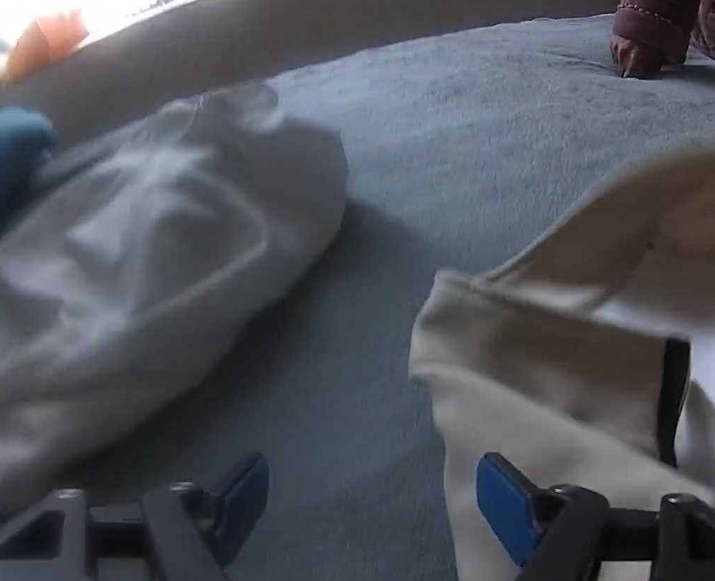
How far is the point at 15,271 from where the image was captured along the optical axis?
34.8cm

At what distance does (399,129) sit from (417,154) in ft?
0.195

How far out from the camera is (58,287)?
32.4cm

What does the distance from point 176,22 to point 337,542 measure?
1286mm

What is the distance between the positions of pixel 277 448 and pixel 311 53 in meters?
1.194

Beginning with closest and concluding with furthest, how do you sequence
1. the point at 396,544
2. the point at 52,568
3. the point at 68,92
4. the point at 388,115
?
the point at 52,568
the point at 396,544
the point at 388,115
the point at 68,92

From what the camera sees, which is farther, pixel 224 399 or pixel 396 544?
pixel 224 399

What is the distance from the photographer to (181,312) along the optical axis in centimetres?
27.4

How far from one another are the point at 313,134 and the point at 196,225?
113 mm

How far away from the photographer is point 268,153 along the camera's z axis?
0.354m

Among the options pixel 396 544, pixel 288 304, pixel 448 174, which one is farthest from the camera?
pixel 448 174

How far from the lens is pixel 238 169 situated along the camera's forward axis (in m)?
0.349

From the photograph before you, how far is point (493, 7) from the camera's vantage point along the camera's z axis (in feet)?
4.077

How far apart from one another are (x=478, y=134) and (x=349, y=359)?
0.880 feet

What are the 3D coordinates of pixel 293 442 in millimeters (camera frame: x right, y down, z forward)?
(-30, 70, 236)

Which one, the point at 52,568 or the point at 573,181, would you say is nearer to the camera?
the point at 52,568

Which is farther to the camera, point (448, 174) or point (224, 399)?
point (448, 174)

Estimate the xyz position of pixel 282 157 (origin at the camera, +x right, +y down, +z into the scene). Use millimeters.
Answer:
(-52, -92, 356)

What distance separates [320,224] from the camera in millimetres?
353

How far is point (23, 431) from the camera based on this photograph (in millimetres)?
240

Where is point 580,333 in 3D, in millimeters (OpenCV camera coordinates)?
(82, 15, 182)

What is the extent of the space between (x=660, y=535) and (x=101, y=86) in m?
1.398

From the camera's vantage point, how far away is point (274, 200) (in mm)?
344
